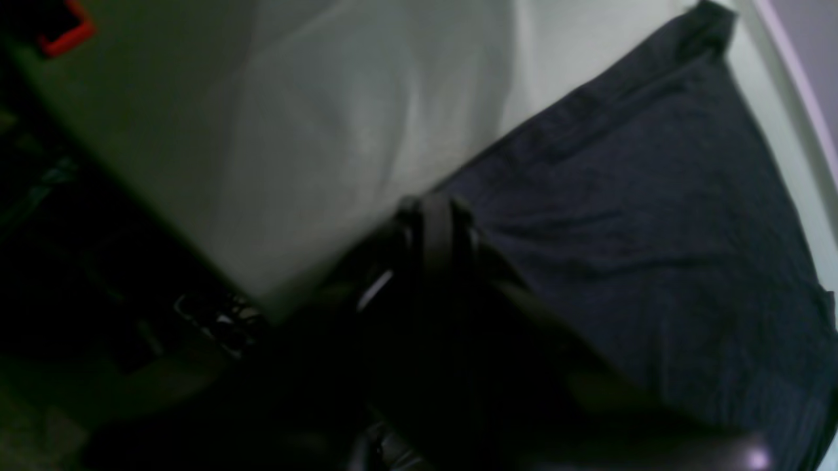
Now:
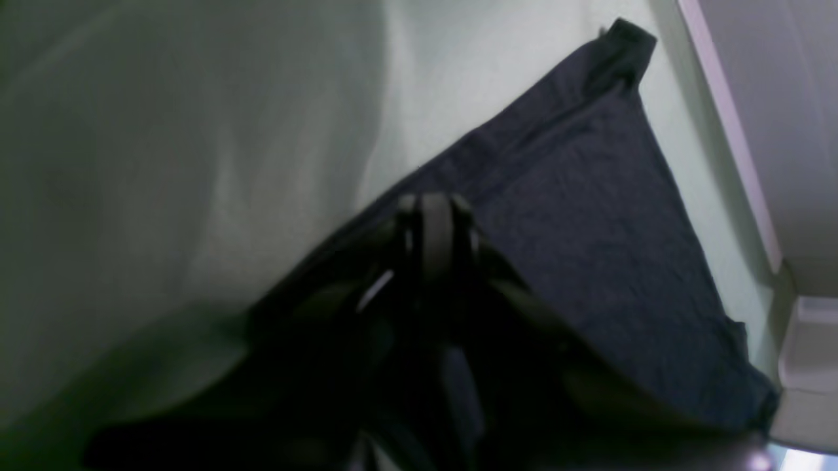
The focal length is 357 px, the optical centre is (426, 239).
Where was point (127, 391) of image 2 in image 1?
[354, 245]
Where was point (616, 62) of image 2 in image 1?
[703, 32]
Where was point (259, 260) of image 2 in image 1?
[432, 167]
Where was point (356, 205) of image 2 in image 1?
[498, 133]
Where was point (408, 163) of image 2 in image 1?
[533, 108]
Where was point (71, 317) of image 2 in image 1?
[324, 189]
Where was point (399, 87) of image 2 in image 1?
[525, 49]
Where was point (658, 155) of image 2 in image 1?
[750, 118]
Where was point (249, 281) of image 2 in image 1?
[426, 182]
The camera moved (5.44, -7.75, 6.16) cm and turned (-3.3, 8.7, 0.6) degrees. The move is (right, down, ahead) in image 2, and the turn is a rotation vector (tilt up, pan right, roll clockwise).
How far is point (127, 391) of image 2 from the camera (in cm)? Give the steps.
Match in image 1: (354, 245)
Lens distortion: small
Without the rotation = (354, 245) rotated by (3.3, -8.7, -0.6) degrees = (295, 225)
Disparity in x = 295 - 127 = 168 px
Pixels from centre = 295 - 426 = -131 px
Depth = (focal length * move right - pixels from centre * move ahead) / disparity = (357 * 5.44 - (-131) * 6.16) / 168 = (1942.08 - (-806.96)) / 168 = 2749.04 / 168 = 16.4 cm
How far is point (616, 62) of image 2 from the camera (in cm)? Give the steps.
Match in image 1: (703, 32)
Lens distortion: small
Without the rotation = (703, 32) rotated by (3.3, -8.7, -0.6) degrees = (630, 23)
Disparity in y = 23 - 62 = -39 px
Pixels from centre = 23 - 239 = -216 px
Depth = (focal length * move down - pixels from centre * move ahead) / disparity = (357 * (-7.75) - (-216) * 6.16) / (-39) = (-2766.75 - (-1330.56)) / (-39) = -1436.19 / (-39) = 36.8 cm
